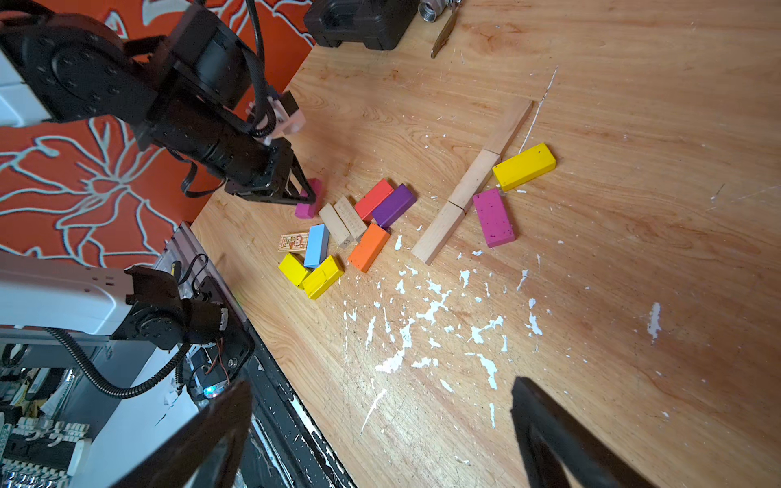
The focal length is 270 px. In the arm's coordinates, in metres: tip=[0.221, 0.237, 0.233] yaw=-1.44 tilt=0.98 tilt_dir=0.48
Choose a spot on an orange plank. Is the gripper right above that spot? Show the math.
Orange plank: pixel (369, 247)
Going straight down, the gripper lands at: (483, 382)
Error right in the picture ≈ -0.123 m
Error up in the picture ≈ 0.151 m
Picture right, in the arm's axes = (cos(yaw), sin(yaw)) = (cos(-1.44), sin(-1.44)) = (0.130, -0.991)
Picture up, in the arm's axes = (-sin(yaw), cos(yaw)) = (0.991, 0.130)
Move = error right · picture right + error up · picture up = -0.123 · (0.130, -0.991) + 0.151 · (0.991, 0.130) = (0.134, 0.142) m
New position = tip + move = (0.221, 0.237) + (0.134, 0.142) = (0.355, 0.379) m
Distance to move = √(0.134² + 0.142²) = 0.195 m
Lined up (within 0.02 m)? 0.195 ≥ 0.02, so no
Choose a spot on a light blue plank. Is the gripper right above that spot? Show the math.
Light blue plank: pixel (316, 247)
Going straight down, the gripper lands at: (483, 382)
Error right in the picture ≈ -0.213 m
Error up in the picture ≈ 0.167 m
Picture right, in the arm's axes = (cos(yaw), sin(yaw)) = (cos(-1.44), sin(-1.44)) = (0.130, -0.991)
Picture up, in the arm's axes = (-sin(yaw), cos(yaw)) = (0.991, 0.130)
Move = error right · picture right + error up · picture up = -0.213 · (0.130, -0.991) + 0.167 · (0.991, 0.130) = (0.138, 0.233) m
New position = tip + move = (0.221, 0.237) + (0.138, 0.233) = (0.359, 0.470) m
Distance to move = √(0.138² + 0.233²) = 0.271 m
Lined up (within 0.02 m)? 0.271 ≥ 0.02, so no
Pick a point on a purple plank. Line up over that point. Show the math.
Purple plank: pixel (393, 206)
Going straight down, the gripper lands at: (483, 382)
Error right in the picture ≈ -0.087 m
Error up in the picture ≈ 0.201 m
Picture right, in the arm's axes = (cos(yaw), sin(yaw)) = (cos(-1.44), sin(-1.44)) = (0.130, -0.991)
Picture up, in the arm's axes = (-sin(yaw), cos(yaw)) = (0.991, 0.130)
Move = error right · picture right + error up · picture up = -0.087 · (0.130, -0.991) + 0.201 · (0.991, 0.130) = (0.188, 0.112) m
New position = tip + move = (0.221, 0.237) + (0.188, 0.112) = (0.409, 0.349) m
Distance to move = √(0.188² + 0.112²) = 0.219 m
Lined up to begin with (within 0.02 m)? 0.219 ≥ 0.02, so no
